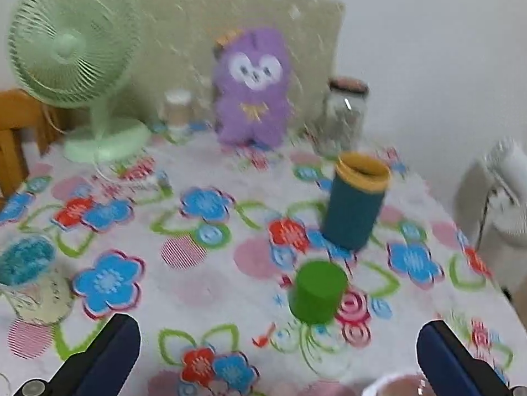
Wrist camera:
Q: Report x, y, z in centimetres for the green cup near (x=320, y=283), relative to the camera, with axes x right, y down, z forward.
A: (4.1, 5.8, 31.3)
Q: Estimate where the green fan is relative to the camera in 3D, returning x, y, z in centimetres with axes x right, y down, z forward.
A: (-27.3, -25.4, 34.8)
